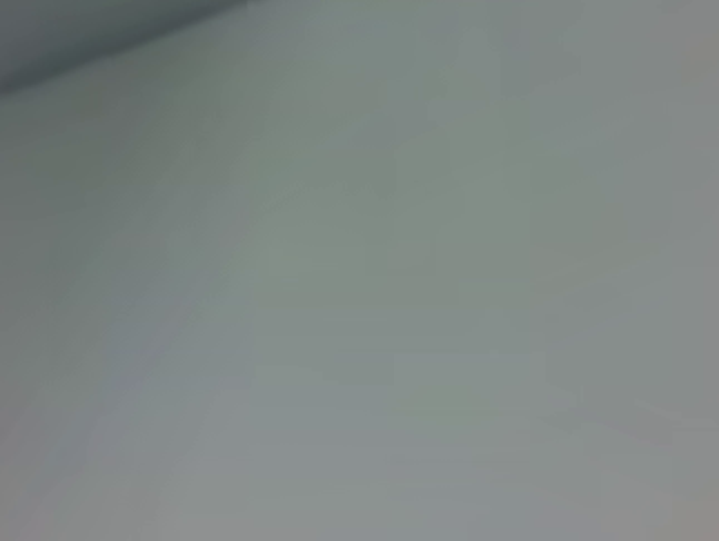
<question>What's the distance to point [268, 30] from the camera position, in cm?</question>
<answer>83 centimetres.</answer>
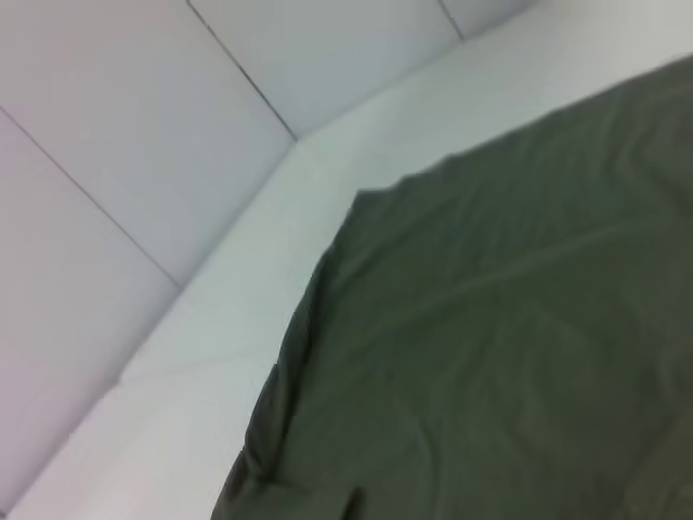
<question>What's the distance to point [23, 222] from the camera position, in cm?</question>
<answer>90 centimetres.</answer>
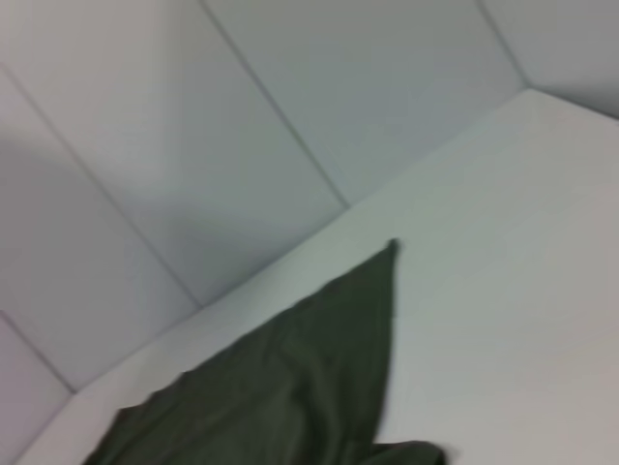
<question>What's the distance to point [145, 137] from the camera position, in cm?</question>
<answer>115 centimetres.</answer>
